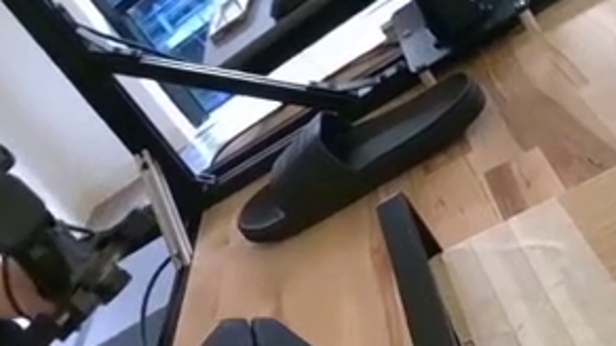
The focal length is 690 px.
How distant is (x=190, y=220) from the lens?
830 mm

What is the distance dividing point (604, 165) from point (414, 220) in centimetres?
31.1

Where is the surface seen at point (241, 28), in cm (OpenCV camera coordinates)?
(-11.6, -24.3, 117.5)

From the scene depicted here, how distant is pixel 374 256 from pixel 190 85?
0.334 metres

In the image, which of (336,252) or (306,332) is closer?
(306,332)

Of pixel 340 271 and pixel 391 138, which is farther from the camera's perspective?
pixel 391 138

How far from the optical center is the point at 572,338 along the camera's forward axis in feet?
0.686

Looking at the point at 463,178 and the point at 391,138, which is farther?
the point at 391,138

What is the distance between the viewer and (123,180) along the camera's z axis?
3527mm

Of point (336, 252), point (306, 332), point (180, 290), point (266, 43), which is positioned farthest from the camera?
point (266, 43)

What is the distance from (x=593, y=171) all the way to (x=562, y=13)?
270mm

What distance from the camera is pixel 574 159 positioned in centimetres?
52.6

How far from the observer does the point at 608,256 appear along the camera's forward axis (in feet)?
0.745

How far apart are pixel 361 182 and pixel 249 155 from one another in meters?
0.257

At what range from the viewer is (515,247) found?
254 millimetres

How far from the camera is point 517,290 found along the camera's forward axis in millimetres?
236

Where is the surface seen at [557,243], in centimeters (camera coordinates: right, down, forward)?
(8.2, 2.4, 24.3)

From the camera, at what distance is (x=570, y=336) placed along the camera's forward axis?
0.210 meters

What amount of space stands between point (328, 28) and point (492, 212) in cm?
61.5

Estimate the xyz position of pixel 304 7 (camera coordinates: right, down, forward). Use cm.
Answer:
(-1.0, -25.0, 107.4)

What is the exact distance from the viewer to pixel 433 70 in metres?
0.760

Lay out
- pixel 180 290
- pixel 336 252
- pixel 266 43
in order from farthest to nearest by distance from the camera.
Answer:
1. pixel 266 43
2. pixel 180 290
3. pixel 336 252

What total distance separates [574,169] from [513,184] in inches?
1.73
